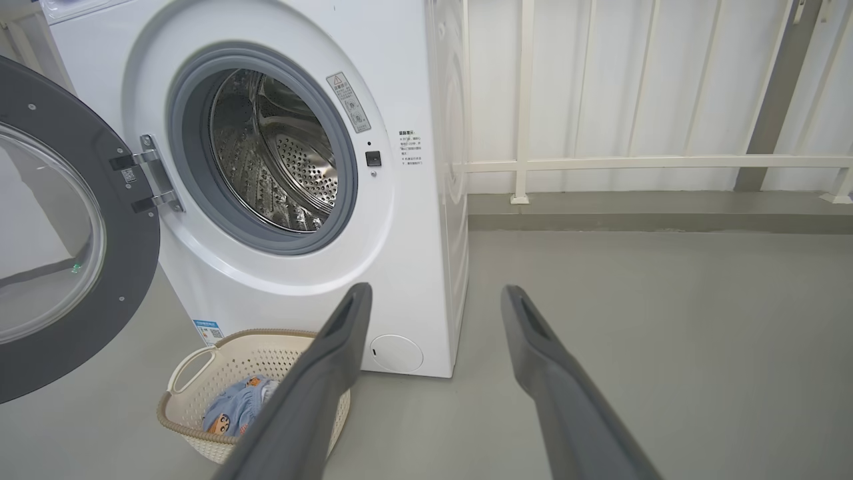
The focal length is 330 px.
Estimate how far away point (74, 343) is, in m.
0.48
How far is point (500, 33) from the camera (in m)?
1.11
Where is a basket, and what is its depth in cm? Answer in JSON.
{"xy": [253, 352], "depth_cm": 68.5}
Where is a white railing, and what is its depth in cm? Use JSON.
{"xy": [525, 164], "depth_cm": 127.1}
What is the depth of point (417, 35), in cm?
38.9
